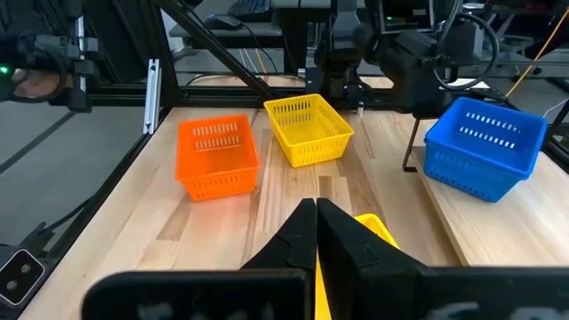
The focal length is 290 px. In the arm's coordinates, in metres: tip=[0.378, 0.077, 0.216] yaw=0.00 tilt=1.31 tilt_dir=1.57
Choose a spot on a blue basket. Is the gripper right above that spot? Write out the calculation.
Blue basket: at (484, 141)
Spot straight below the gripper: below the image
Offset right in the image ~ 0.289 m
Offset up in the image ~ 0.295 m
Image right, in the arm's axes = (cos(yaw), sin(yaw)) = (cos(0.00), sin(0.00)) = (1.000, 0.000)
Image up, in the arm's axes = (-sin(yaw), cos(yaw)) = (0.000, 1.000)
Move = offset right * image right + offset up * image up = 0.289 * (1.000, 0.000) + 0.295 * (0.000, 1.000) = (0.289, 0.295) m
New position = tip + move = (0.378, 0.077) + (0.289, 0.295) = (0.667, 0.372) m
Distance to move = sqrt(0.289**2 + 0.295**2) = 0.413 m
Lined up (within 0.02 m)? 0.413 >= 0.02, so no
